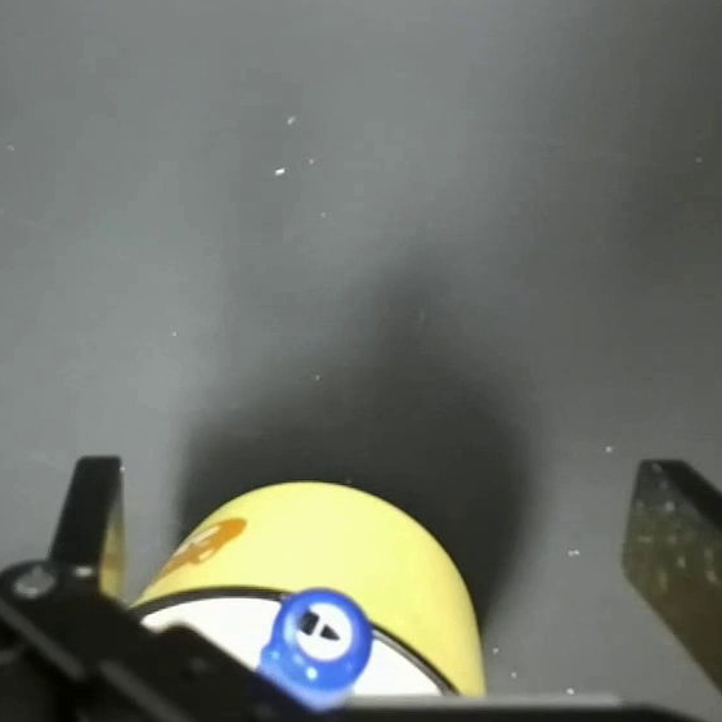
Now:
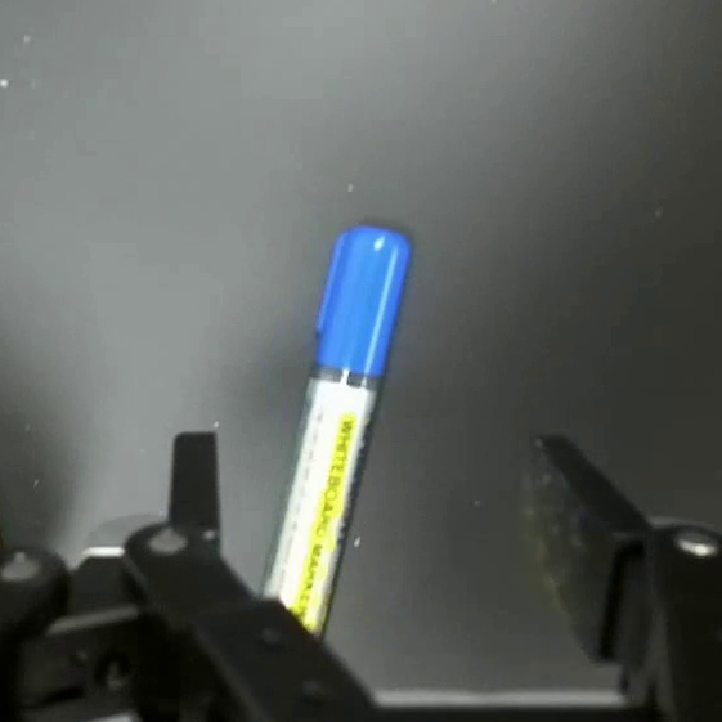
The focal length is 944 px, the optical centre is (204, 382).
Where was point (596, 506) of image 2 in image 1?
on the gripper
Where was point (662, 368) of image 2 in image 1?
out of view
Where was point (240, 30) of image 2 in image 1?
[522, 30]
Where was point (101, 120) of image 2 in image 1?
[393, 174]
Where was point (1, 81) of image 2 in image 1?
[276, 168]
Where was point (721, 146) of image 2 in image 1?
out of view
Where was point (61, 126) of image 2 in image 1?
[352, 194]
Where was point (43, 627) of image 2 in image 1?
on the gripper
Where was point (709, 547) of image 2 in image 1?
on the gripper
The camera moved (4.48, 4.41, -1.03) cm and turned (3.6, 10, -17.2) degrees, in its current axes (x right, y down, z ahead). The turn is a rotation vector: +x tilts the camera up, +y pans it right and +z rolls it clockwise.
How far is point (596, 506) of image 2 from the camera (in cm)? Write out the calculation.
Same point in image 1: it moves with the camera, so can't triangulate
Estimated depth ≈ 13.9 cm
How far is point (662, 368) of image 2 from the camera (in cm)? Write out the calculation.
Same point in image 1: out of view, so can't triangulate
Estimated depth ≈ 24.4 cm
